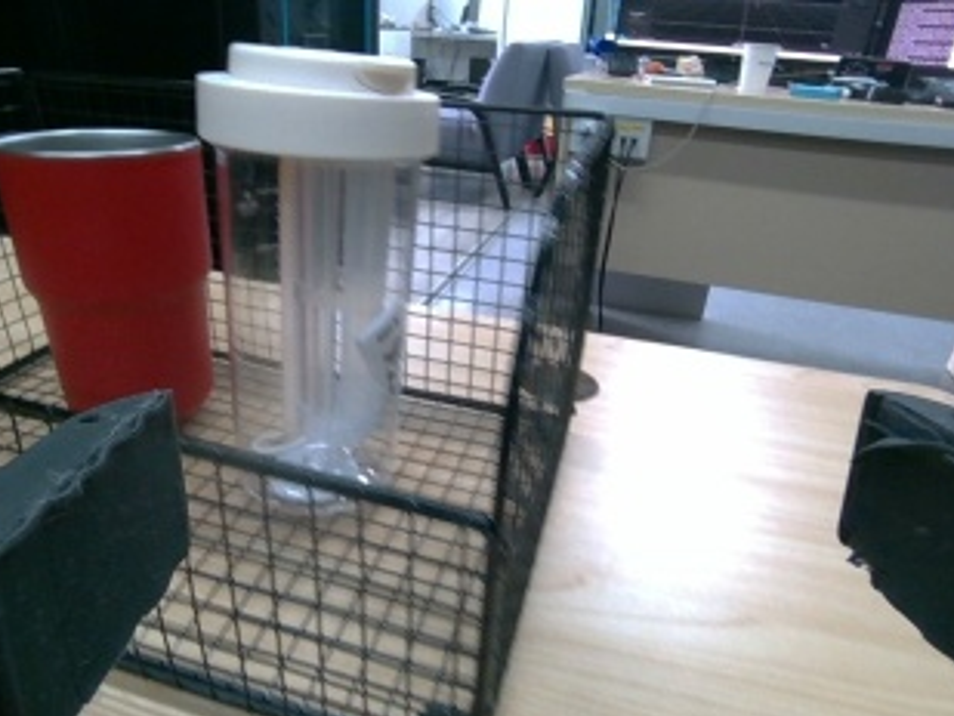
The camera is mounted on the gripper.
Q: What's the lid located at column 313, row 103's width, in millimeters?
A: 34 millimeters
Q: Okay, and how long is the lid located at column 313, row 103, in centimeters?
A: 8.0 centimeters
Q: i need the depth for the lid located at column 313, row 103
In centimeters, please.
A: 20.6 centimeters
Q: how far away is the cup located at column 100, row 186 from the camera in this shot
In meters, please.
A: 0.267 meters
